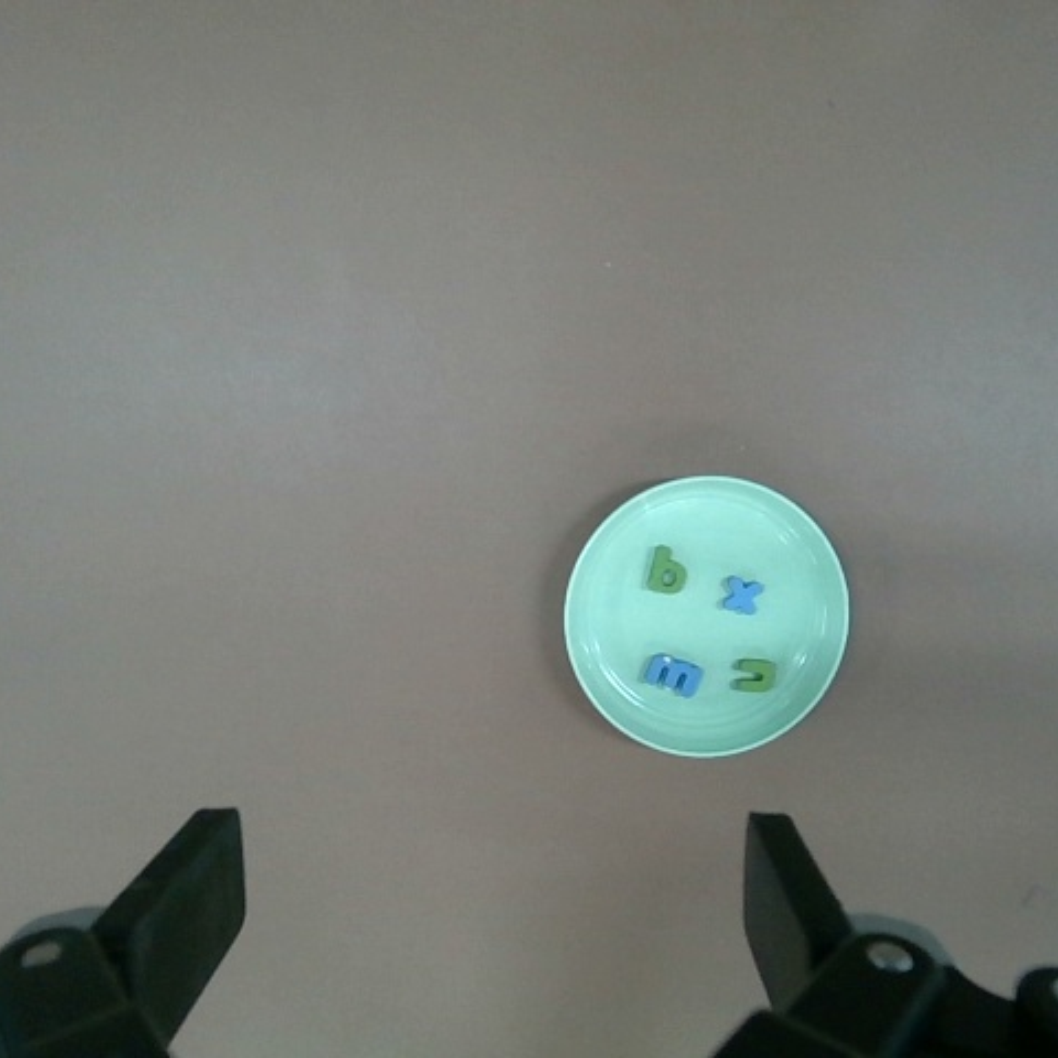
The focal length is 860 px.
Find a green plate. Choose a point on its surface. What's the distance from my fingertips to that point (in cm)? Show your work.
Where the fingertips would meet: at (493, 861), depth ≈ 16.4 cm
Green plate: at (708, 594), depth ≈ 61.7 cm
Ahead = object depth − fingertip depth = 61.7 − 16.4 = 45.3 cm
Right of the fingertips ≈ 12.7 cm
Down from the fingertips ≈ -2.2 cm
Total distance = √(ahead² + right² + down²) = √(45.3² + 12.7² + (-2.2)²) = 47.1 cm
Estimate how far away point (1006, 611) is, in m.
0.63
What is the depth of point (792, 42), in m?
0.58
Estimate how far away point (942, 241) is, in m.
0.60
